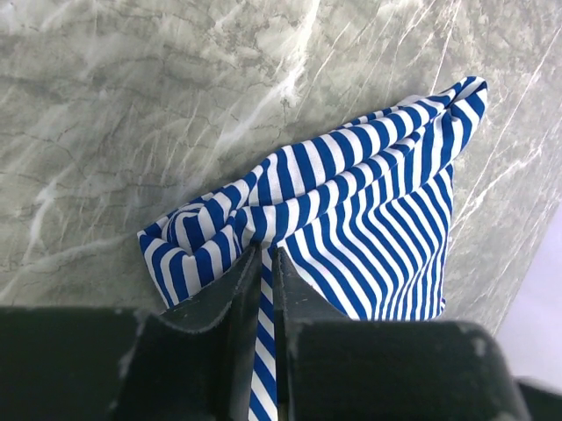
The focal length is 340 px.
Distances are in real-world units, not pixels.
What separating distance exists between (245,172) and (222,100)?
3.0 cm

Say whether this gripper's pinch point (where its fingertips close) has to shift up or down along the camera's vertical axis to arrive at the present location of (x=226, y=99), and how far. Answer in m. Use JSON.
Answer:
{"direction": "up", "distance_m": 0.059}

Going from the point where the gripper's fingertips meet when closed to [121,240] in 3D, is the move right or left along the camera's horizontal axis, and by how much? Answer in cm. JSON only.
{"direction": "left", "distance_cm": 4.9}

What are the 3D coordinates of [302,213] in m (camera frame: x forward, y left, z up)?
(0.149, -0.010, 0.000)

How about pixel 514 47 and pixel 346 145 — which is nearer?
pixel 346 145

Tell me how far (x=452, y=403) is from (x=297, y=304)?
5.7 cm

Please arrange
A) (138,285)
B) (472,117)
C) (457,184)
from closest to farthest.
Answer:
(138,285), (472,117), (457,184)

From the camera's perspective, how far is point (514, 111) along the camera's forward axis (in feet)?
0.993

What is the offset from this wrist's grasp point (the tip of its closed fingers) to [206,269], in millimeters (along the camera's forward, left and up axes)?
(-29, 20, -2)

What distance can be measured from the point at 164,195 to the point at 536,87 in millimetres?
358

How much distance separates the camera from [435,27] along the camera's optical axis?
189 millimetres

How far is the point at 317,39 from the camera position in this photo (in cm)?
14.2

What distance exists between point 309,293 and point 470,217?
287 millimetres

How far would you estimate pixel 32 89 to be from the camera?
0.089m

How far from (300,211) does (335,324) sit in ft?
0.377

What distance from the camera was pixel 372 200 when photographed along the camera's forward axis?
185 mm

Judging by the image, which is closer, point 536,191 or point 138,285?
point 138,285

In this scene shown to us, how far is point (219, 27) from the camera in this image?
0.376 feet

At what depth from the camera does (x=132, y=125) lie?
0.108m

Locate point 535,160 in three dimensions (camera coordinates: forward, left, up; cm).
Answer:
(39.2, -29.5, 6.1)

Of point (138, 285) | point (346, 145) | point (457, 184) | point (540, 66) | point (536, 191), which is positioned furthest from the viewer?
point (536, 191)

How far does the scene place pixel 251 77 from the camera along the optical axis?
128 millimetres

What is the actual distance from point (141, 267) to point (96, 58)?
0.071 meters

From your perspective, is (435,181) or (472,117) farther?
(435,181)

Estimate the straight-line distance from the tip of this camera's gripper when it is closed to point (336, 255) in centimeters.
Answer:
4.7

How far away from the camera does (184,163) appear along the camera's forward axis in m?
0.123

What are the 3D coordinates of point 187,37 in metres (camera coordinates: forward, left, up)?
(0.109, 0.030, 0.056)
